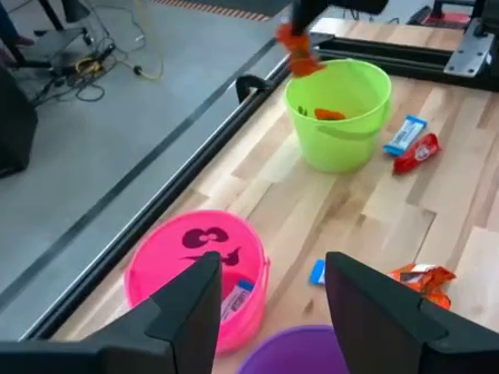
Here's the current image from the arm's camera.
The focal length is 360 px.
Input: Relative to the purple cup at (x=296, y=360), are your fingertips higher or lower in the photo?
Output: In the photo, the fingertips appear higher than the purple cup at (x=296, y=360).
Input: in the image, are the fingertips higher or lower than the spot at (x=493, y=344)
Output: In the image, the fingertips appear higher than the spot at (x=493, y=344).
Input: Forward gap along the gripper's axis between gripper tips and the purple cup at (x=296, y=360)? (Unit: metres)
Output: Around 0.17 metres forward.
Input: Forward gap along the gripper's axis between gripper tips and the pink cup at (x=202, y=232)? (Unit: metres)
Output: Around 0.30 metres forward.
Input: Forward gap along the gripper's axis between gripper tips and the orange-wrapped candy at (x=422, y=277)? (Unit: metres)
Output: Around 0.25 metres forward.
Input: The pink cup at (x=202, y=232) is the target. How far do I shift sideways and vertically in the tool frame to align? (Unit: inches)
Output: In the end effector's frame, pointing the fingers straight at the pink cup at (x=202, y=232) calls for a shift of 2 inches to the left and 5 inches down.
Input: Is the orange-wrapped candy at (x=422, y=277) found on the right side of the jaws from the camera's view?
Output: yes
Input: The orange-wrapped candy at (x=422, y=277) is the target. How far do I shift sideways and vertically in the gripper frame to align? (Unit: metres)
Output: The gripper should go 0.19 metres to the right and 0.16 metres down.
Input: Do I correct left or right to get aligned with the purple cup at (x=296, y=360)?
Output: Right, no doubt.
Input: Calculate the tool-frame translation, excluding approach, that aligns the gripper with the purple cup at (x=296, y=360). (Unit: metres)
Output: The alignment correction needed for the purple cup at (x=296, y=360) in the tool frame is 0.04 metres to the right and 0.20 metres down.
